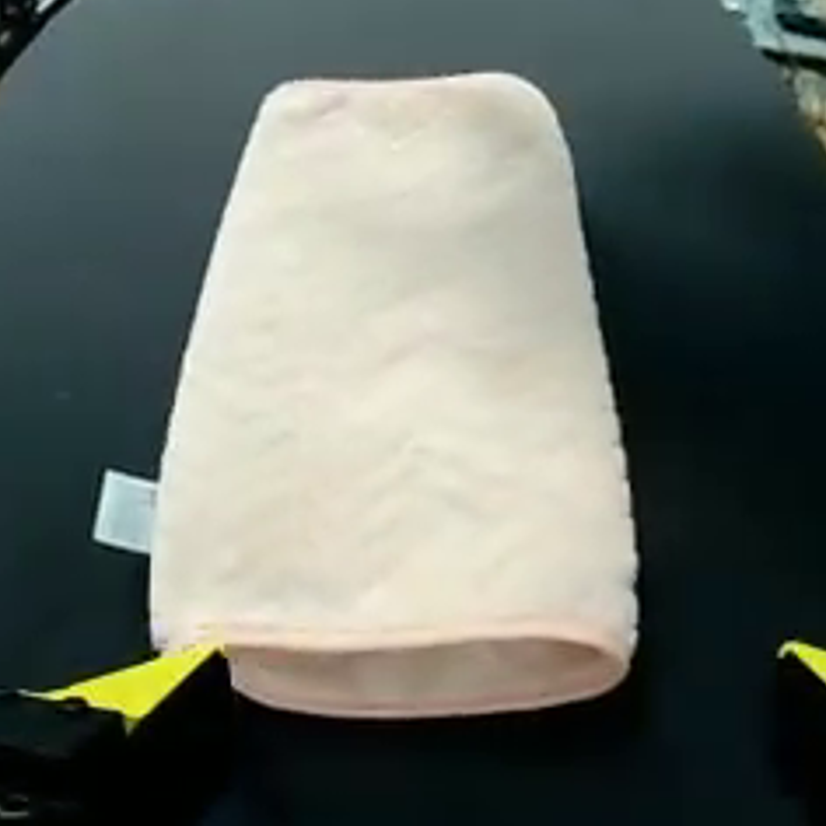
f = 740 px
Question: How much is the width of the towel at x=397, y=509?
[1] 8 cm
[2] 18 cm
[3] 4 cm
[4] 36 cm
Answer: [2] 18 cm

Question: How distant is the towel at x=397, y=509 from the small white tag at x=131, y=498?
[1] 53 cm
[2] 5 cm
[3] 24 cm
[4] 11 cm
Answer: [4] 11 cm

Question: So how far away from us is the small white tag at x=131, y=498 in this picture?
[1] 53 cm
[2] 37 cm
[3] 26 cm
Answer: [3] 26 cm

